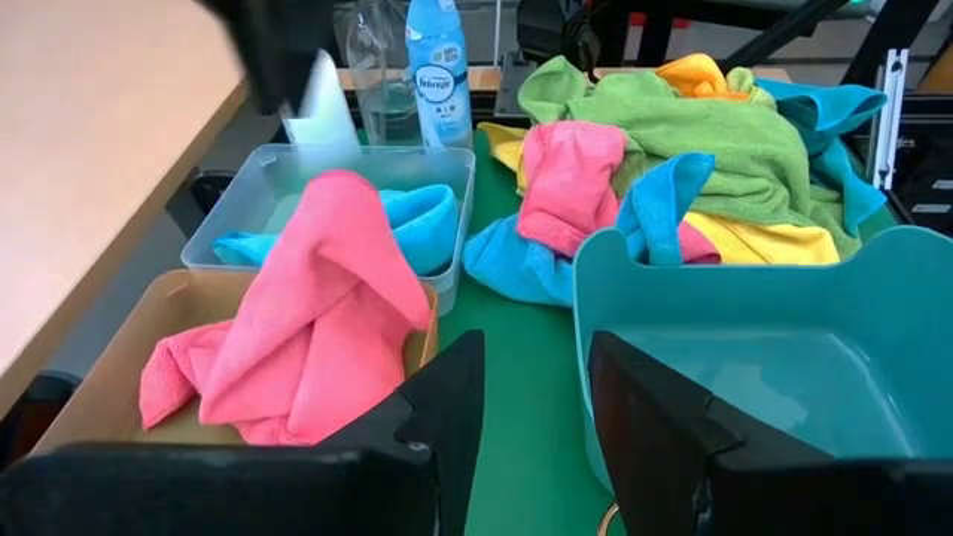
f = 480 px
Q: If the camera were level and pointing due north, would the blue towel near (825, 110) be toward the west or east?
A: East
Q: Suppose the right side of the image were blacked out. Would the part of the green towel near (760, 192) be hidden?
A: Yes
